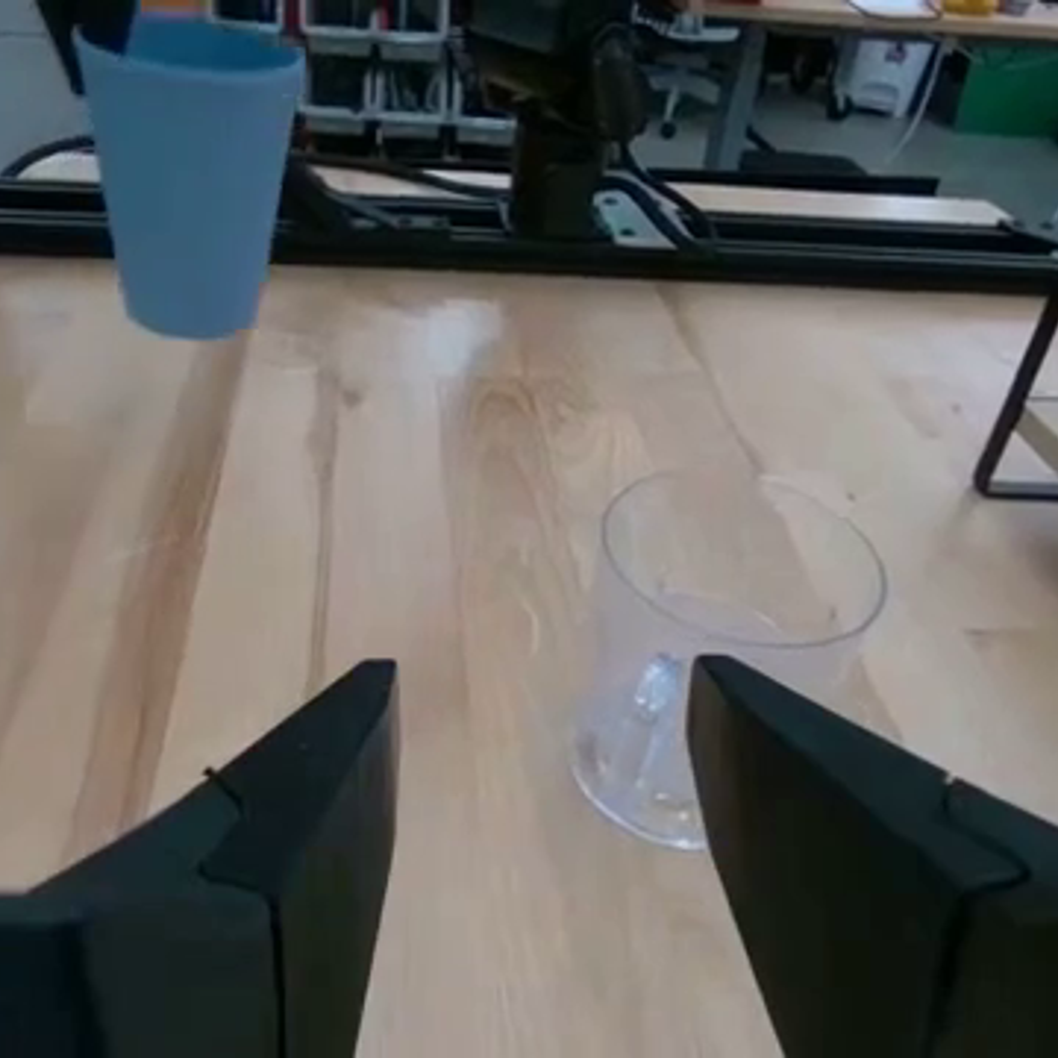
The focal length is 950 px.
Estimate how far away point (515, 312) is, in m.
0.535
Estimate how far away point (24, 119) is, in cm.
317.5
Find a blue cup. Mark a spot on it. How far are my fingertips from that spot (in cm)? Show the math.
Where the fingertips would meet: at (542, 694), depth ≈ 10.9 cm
Blue cup: at (189, 98), depth ≈ 32.8 cm
Forward = object depth − fingertip depth = 32.8 − 10.9 = 21.9 cm
Right of the fingertips ≈ -10.1 cm
Down from the fingertips ≈ -17.0 cm
Total distance = √(forward² + right² + down²) = √(21.9² + (-10.1)² + (-17.0)²) = 29.5 cm
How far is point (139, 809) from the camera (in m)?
0.265
